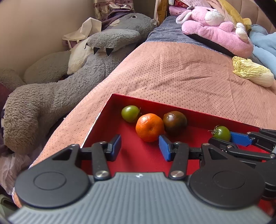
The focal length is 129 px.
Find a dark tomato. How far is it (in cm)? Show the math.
Position in the image: (175, 122)
Endpoints: (172, 110), (178, 133)
Apparent size = √((178 - 172)² + (133 - 110)²) = 24 px
Actual size ≈ 3.4 cm
Depth = focal length · actual size / apparent size = 129 · 3.4 / 24 = 18.3 cm
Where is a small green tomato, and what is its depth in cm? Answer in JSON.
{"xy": [130, 114], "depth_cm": 18.8}
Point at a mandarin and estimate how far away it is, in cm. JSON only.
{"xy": [149, 127], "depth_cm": 16.4}
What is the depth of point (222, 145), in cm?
14.3
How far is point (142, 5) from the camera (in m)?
1.112
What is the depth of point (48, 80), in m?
0.609
